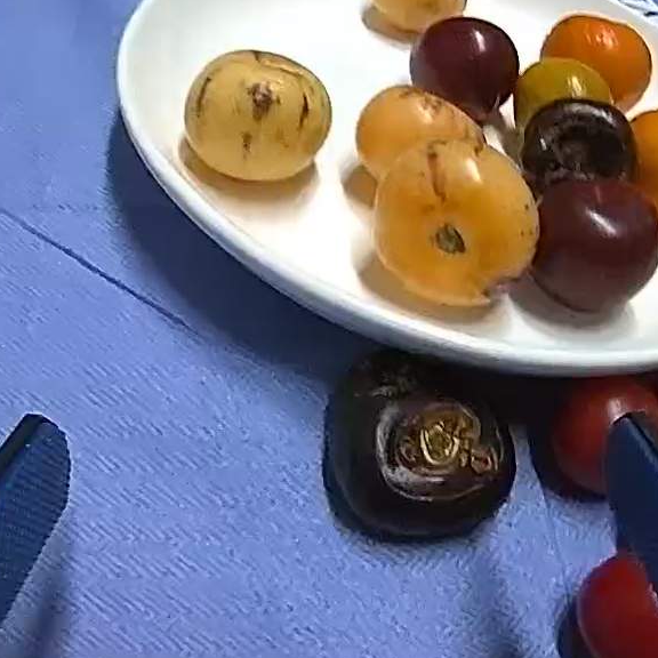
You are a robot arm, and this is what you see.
**Suppose someone mistakenly exchanged the positions of the tan round fruit seen at [255, 115] and the glossy red tomato seen at [630, 636]. Would the tan round fruit seen at [255, 115] end up on the left or right of the glossy red tomato seen at [630, 636] from this camera's view?**
Right

**If this image were mirrored top-to-bottom, would the glossy red tomato seen at [630, 636] then be to the right or left of the tan round fruit seen at [255, 115]?**
Right

